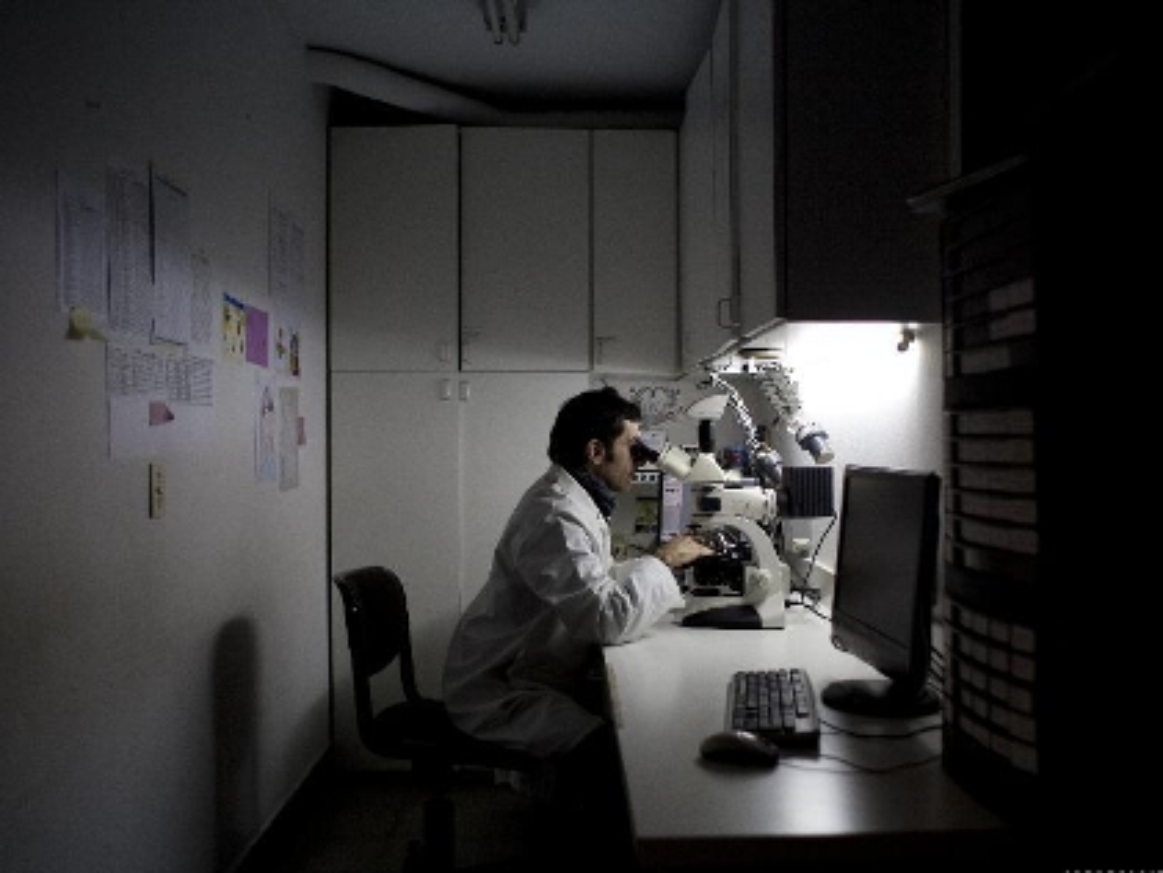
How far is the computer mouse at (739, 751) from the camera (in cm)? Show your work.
Endpoints: (698, 747), (780, 753)
True span ≈ 11.5 cm
Span in pixels = √((780 − 698)² + (753 − 747)²) = 82 px
Focal length ≈ 860 px
Distance = focal length × true span / span in pixels = 860 × 11.5 / 82 = 120.6 cm
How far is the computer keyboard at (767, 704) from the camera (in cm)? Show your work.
Endpoints: (725, 711), (818, 711)
True span ≈ 14.8 cm
Span in pixels = 818 − 725 = 93 px
Distance = focal length × true span / span in pixels = 860 × 14.8 / 93 = 136.9 cm
